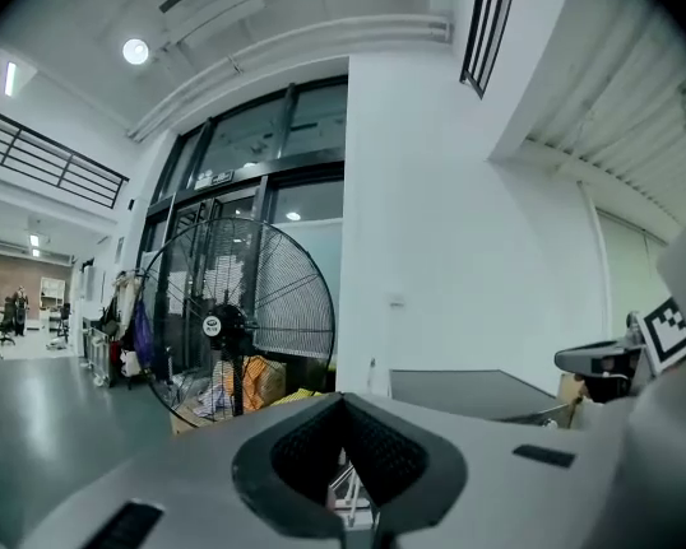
What is the true 3D distance from the surface at [365, 236] to the surface at [471, 324] in cm?
About 92 cm.
What is the true 3D distance from the surface at [291, 131] to the surface at [420, 299] in cm?
About 269 cm.
What is the true 3D distance from the surface at [188, 221] to the surface at [332, 265] in cm?
About 222 cm.
what depth is the surface at [291, 131] at
[cm]
About 232 cm.
depth of the surface at [188, 221]
[cm]
About 223 cm.
What depth would a depth sensor at the camera report for the surface at [365, 236] in cm?
About 134 cm.
How far does the surface at [343, 378] lie from the point of view of this shot in cm?
About 116 cm.
